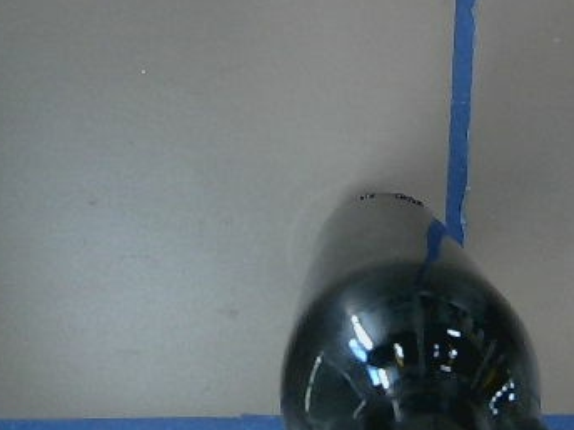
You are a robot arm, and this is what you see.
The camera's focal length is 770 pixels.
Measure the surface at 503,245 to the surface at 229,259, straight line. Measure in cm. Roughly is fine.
14 centimetres.

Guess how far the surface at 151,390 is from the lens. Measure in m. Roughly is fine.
0.40 metres.

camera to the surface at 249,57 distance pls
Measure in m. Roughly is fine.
0.37 metres.

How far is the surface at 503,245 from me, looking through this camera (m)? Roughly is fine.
0.38 metres.

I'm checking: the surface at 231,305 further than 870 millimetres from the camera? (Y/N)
N.

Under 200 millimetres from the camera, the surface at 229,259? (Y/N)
N.

